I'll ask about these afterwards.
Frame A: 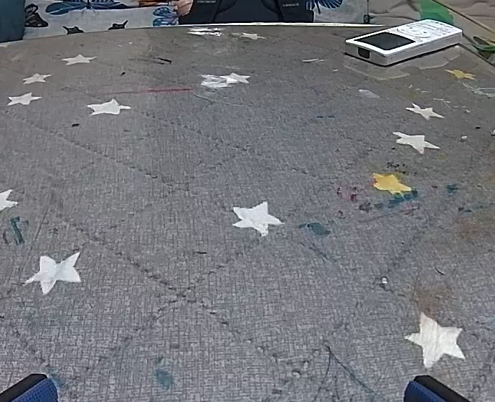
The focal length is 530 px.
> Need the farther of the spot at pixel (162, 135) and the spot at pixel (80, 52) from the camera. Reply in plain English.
The spot at pixel (80, 52), I'd say.
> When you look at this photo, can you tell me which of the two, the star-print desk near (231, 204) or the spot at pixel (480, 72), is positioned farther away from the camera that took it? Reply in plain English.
The spot at pixel (480, 72) is farther.
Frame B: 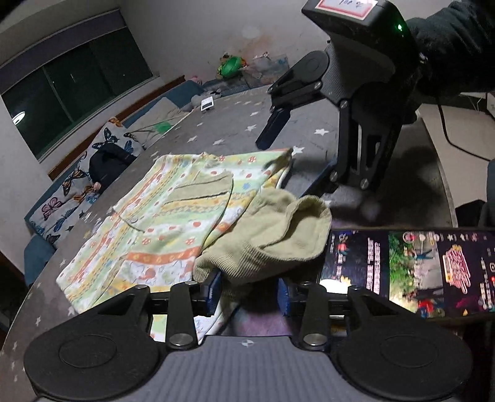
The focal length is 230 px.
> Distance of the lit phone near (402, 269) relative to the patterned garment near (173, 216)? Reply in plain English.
~0.228 meters
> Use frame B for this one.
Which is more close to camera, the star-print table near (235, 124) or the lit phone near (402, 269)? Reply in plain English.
The lit phone sits closer.
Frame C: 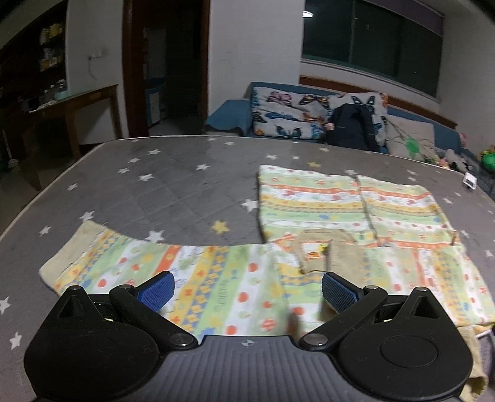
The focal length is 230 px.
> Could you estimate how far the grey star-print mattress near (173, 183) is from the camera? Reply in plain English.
Around 0.337 meters.
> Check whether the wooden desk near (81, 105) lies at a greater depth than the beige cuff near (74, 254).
Yes.
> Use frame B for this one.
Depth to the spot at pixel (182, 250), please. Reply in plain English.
The depth is 0.200 meters.
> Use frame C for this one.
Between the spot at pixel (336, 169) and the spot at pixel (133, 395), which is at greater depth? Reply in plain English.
I'd go with the spot at pixel (336, 169).
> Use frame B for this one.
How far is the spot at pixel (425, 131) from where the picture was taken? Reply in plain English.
0.218 meters.
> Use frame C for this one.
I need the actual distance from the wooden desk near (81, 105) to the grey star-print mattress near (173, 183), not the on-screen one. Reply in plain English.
I'd say 1.708 meters.
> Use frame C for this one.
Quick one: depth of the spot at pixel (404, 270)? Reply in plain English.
I'd estimate 0.195 meters.
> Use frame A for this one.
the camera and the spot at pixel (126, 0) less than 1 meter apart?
No.
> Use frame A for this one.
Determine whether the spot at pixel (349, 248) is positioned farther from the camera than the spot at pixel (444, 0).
No.
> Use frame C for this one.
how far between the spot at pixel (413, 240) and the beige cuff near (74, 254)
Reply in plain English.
Approximately 0.421 meters.
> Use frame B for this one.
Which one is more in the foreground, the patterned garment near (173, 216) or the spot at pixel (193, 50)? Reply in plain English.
The patterned garment near (173, 216) is closest.
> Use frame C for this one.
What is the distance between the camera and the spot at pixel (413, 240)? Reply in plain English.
It's 0.257 meters away.
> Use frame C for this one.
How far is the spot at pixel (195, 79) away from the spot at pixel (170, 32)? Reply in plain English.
That's roughly 1.062 meters.
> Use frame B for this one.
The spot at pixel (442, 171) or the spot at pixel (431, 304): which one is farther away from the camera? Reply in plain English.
The spot at pixel (442, 171) is farther.
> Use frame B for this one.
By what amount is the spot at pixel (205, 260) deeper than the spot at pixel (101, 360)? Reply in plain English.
The gap is 0.103 meters.
